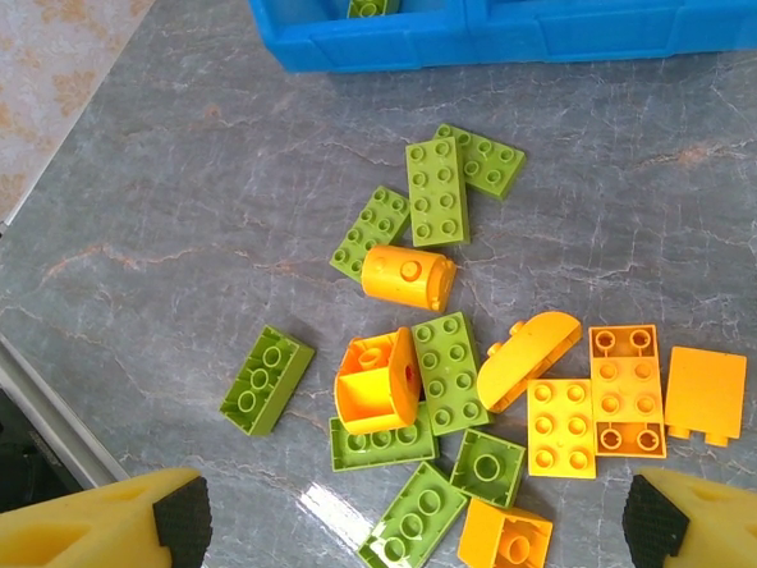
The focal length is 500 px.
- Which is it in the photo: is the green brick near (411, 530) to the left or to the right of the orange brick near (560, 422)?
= left
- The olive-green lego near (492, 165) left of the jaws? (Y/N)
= N
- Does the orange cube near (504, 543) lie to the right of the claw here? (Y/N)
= Y
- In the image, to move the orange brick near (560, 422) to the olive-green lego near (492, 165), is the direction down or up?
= up
